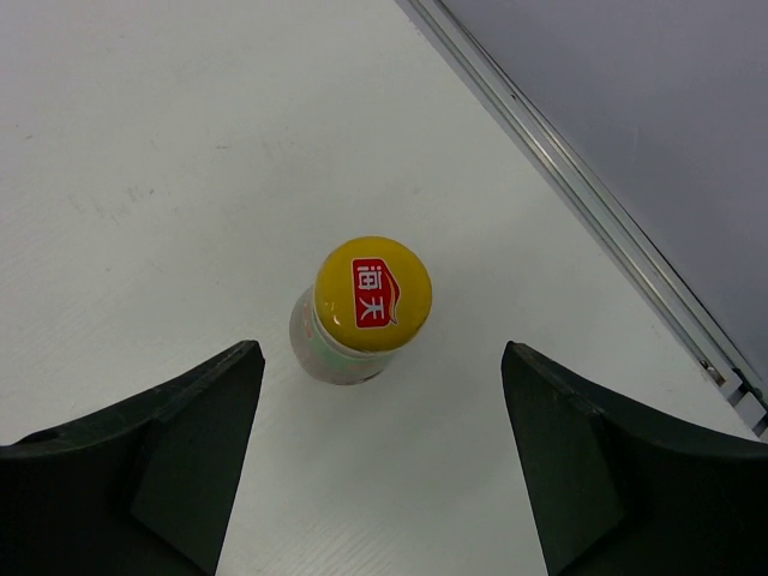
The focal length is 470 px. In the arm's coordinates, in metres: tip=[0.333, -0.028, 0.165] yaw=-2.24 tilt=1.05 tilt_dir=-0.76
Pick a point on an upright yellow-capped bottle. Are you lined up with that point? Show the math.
Upright yellow-capped bottle: pixel (366, 309)
Where the gripper would land if lowered vertically: (380, 352)
Error right in the picture ≈ -0.007 m
Error up in the picture ≈ 0.010 m
Picture right, in the arm's axes = (cos(yaw), sin(yaw)) = (cos(-2.24), sin(-2.24)) = (-0.620, -0.784)
Picture up, in the arm's axes = (-sin(yaw), cos(yaw)) = (0.784, -0.620)
Move = error right × picture right + error up × picture up = -0.007 × (-0.620, -0.784) + 0.010 × (0.784, -0.620) = (0.012, -0.001) m
Goal = tip + move = (0.333, -0.028) + (0.012, -0.001) = (0.345, -0.029) m
Length of the move = √(0.012² + (-0.001)²) = 0.012 m
Lined up (within 0.02 m)? 0.012 < 0.02, so yes
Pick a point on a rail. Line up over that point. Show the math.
Rail: pixel (600, 205)
Where the gripper would land if lowered vertically: (380, 352)
Error right in the picture ≈ 0.202 m
Error up in the picture ≈ 0.125 m
Picture right, in the arm's axes = (cos(yaw), sin(yaw)) = (cos(-2.24), sin(-2.24)) = (-0.620, -0.784)
Picture up, in the arm's axes = (-sin(yaw), cos(yaw)) = (0.784, -0.620)
Move = error right × picture right + error up × picture up = 0.202 × (-0.620, -0.784) + 0.125 × (0.784, -0.620) = (-0.027, -0.236) m
Goal = tip + move = (0.333, -0.028) + (-0.027, -0.236) = (0.306, -0.264) m
Length of the move = √((-0.027)² + (-0.236)²) = 0.238 m
Lined up already (within 0.02 m)? 0.238 ≥ 0.02, so no
